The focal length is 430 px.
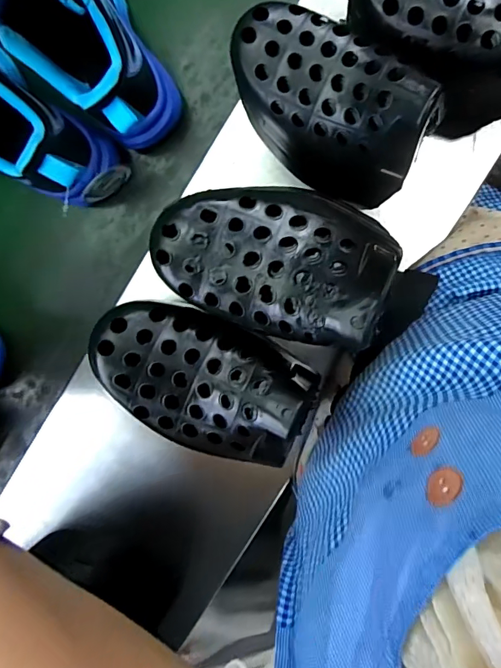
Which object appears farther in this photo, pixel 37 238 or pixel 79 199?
pixel 37 238

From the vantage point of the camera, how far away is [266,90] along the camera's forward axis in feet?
0.929

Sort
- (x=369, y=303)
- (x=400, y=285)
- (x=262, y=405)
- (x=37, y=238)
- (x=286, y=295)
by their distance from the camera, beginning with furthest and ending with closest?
(x=37, y=238) → (x=400, y=285) → (x=262, y=405) → (x=286, y=295) → (x=369, y=303)

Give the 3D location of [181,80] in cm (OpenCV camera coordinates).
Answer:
(-6.7, -25.7, 41.8)

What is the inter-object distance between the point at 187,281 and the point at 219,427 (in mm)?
93

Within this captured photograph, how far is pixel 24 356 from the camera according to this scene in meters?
0.512

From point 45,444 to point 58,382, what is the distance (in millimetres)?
64

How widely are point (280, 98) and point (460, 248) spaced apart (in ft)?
0.686

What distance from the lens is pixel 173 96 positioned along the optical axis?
1.294ft

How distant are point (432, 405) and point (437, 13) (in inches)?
9.38

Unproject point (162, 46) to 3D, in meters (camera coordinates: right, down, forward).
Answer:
(-0.086, -0.289, 0.412)

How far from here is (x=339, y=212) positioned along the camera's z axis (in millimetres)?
261

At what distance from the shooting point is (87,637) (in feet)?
1.212

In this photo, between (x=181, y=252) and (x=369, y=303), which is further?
(x=181, y=252)

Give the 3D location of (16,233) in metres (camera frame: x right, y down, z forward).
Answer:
(-0.236, -0.112, 0.491)

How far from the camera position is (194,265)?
25.7 cm

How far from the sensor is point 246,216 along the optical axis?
0.251 m

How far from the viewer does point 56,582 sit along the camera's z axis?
0.368m

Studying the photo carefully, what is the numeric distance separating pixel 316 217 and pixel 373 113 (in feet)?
0.269

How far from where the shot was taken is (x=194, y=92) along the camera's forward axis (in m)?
0.417

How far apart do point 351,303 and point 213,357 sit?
10.2 cm

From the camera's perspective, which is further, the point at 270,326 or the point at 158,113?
the point at 158,113

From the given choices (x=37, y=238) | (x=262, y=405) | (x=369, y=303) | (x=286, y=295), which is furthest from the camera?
(x=37, y=238)
